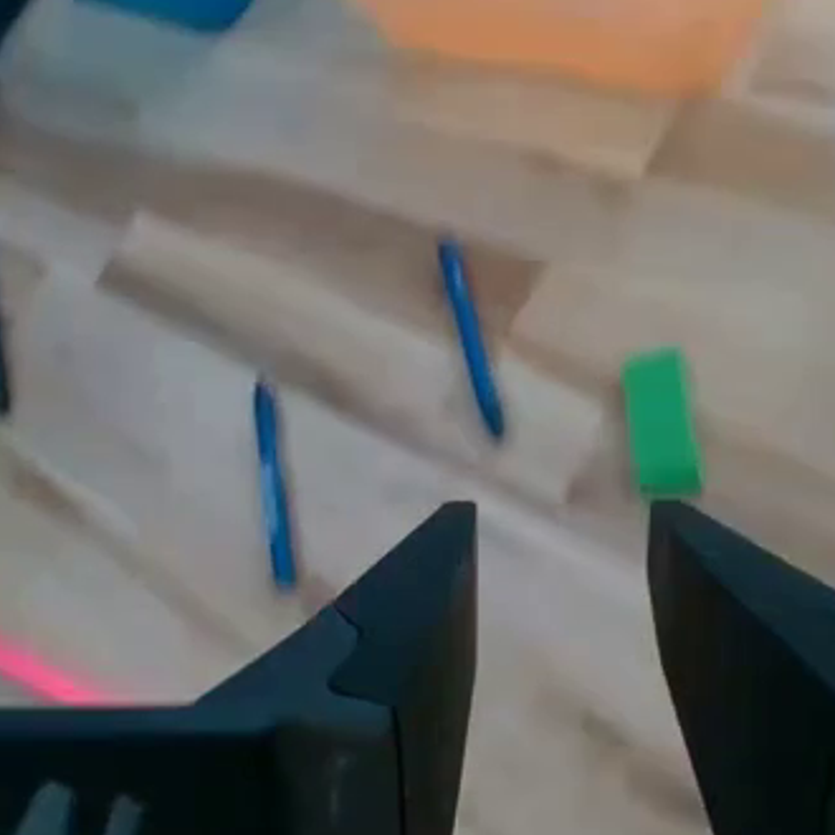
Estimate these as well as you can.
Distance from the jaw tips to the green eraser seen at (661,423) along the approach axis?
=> 15.2cm
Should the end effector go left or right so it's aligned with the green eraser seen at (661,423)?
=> right
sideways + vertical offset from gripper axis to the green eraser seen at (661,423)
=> 4.3cm right, then 4.8cm down
